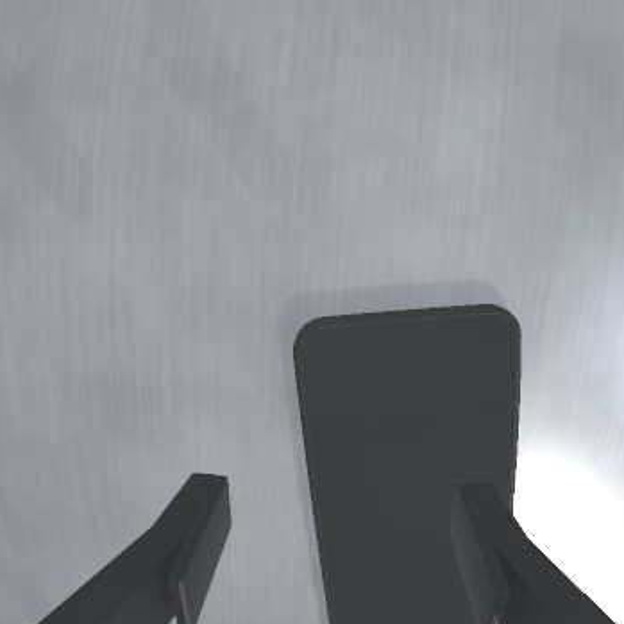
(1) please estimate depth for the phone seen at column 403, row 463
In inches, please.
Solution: Somewhere near 6.4in.
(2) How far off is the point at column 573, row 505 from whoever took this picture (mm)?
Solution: It's about 174mm away.
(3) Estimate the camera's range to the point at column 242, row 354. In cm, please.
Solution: Roughly 16.6cm.
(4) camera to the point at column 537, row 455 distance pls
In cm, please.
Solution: About 17.0cm from the camera.
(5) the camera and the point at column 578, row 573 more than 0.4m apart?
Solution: No.
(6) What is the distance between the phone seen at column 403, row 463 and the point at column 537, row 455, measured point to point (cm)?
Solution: approx 5.3cm
